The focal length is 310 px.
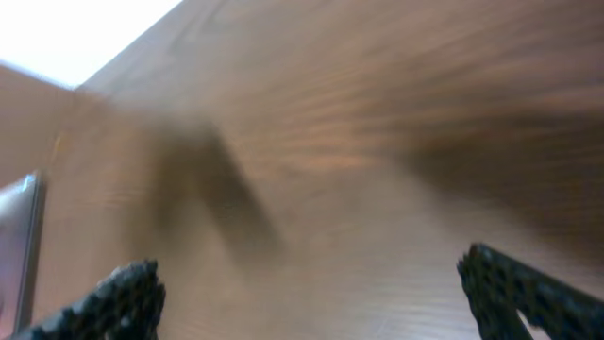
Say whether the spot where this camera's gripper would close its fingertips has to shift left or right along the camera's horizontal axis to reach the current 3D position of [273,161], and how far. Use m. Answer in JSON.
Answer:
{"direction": "left", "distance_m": 0.023}

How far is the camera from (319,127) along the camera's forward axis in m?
0.256

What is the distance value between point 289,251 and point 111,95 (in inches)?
18.62

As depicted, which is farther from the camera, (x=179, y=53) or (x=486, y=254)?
(x=179, y=53)

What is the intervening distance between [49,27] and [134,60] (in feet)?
0.696

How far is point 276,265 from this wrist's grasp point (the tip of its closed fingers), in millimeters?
162

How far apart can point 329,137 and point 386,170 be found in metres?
0.056

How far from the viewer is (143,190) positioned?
0.399 metres

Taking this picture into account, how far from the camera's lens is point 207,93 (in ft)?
1.189

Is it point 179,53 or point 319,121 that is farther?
point 179,53

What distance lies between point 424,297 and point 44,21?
0.734 metres

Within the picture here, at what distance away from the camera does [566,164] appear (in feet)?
0.520

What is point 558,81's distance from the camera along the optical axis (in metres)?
0.169

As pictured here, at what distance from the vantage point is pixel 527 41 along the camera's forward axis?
18.2cm

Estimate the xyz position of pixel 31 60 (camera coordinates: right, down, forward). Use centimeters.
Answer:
(-57.8, -23.2, 65.5)

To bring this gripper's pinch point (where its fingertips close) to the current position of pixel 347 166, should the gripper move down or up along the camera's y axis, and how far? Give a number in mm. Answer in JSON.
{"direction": "up", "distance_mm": 36}

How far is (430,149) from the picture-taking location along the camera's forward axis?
0.200m

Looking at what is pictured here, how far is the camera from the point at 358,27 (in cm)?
25.7

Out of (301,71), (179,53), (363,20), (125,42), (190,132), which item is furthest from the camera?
(125,42)

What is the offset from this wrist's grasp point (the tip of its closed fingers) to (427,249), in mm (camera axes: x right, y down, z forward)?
(79, 15, 92)

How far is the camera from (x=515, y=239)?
0.163 metres

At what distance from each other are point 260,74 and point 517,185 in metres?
0.242

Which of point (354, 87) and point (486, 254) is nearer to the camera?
point (486, 254)

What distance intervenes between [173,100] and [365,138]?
287mm

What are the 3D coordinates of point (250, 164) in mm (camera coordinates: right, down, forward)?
(-46, -4, 293)

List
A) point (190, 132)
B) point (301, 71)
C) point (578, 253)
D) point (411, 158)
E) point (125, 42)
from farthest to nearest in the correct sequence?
1. point (125, 42)
2. point (190, 132)
3. point (301, 71)
4. point (411, 158)
5. point (578, 253)

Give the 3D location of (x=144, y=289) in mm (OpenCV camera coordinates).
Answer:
(-45, 36, 89)
